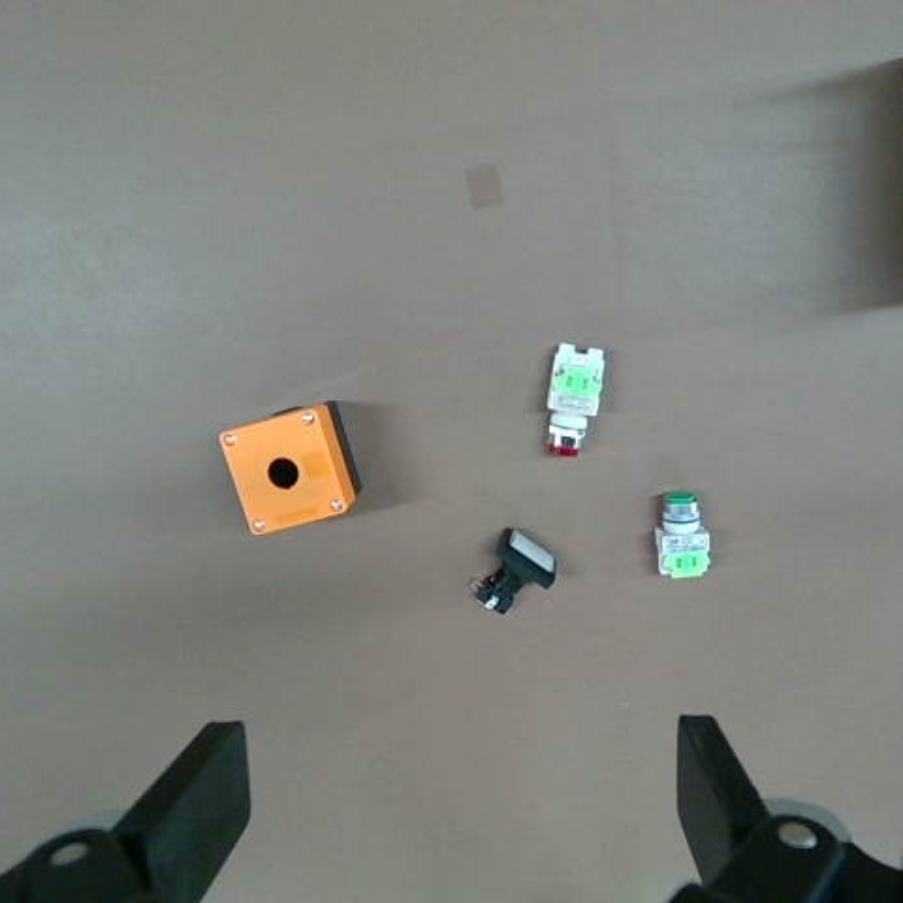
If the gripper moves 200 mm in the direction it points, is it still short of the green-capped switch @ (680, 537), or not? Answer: Yes.
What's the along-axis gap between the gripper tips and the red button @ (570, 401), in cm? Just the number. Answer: 38.3
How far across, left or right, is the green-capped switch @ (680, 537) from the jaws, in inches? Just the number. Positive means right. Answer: 5.4
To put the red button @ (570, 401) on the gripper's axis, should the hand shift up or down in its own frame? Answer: up
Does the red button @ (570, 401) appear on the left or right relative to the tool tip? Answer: right
